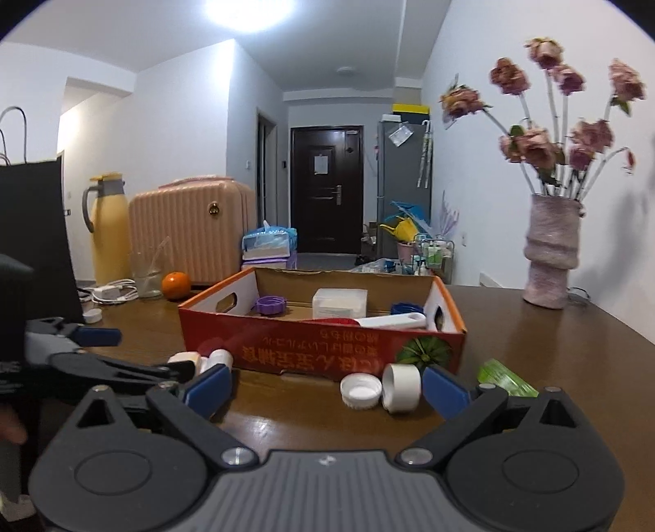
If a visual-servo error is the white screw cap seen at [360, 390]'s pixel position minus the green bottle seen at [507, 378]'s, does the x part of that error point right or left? left
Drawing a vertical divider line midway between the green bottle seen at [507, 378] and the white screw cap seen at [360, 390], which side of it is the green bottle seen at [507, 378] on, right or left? right
